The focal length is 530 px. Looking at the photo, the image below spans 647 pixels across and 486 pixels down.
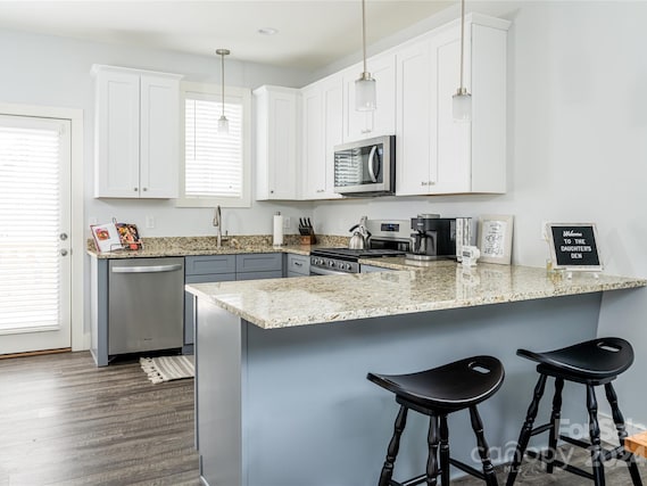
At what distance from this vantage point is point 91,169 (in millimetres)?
4517

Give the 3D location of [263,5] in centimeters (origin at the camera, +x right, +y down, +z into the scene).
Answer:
(-43, -171, 376)

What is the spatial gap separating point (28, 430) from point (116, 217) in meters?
2.20

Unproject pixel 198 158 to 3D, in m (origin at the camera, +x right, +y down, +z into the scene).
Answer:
(-1.20, -0.81, 4.99)

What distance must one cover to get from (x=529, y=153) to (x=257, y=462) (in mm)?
2442

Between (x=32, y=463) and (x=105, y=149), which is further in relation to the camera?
(x=105, y=149)

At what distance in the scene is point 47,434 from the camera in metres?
2.77

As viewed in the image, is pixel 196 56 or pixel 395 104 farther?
pixel 196 56

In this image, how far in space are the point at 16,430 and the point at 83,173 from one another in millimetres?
2368

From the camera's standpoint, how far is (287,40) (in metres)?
4.53

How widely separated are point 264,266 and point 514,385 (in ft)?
8.70

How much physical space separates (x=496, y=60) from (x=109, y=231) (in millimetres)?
3237

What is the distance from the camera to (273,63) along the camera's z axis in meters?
5.21

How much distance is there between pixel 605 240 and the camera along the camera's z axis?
2.84 meters

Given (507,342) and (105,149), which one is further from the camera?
(105,149)

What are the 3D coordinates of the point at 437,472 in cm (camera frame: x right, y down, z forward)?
(37, 75, 173)

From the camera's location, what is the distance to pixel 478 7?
3638 mm

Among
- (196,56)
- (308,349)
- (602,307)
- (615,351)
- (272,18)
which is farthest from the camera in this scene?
(196,56)

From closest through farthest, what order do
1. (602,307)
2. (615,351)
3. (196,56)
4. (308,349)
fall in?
(308,349)
(615,351)
(602,307)
(196,56)

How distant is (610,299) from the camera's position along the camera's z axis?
2.82 metres

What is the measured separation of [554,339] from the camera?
8.64ft

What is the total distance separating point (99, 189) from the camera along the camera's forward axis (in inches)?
170

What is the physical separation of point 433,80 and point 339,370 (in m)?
2.21
